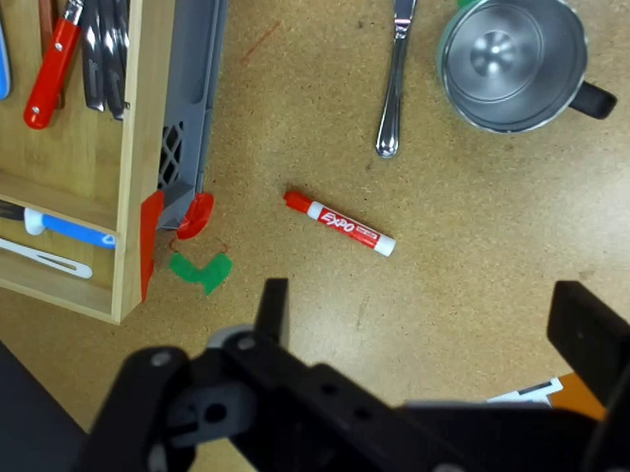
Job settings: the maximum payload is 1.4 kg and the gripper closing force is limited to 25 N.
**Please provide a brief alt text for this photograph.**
Gripper above a tabletop with assorted household items

**Say which is more distant from the camera: the red-and-white marker at <342, 223> or the spot at pixel <326, 25>.**
The red-and-white marker at <342, 223>.

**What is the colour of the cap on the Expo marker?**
The cap of the marker is red.

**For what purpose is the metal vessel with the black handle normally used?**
It is normally used for holding and drinking beverages.

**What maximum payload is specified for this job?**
The maximum payload specified is 1.4 kg.

**Can you tell how far the mug at <558, 76> is from the camera?**
About 0.333 m.

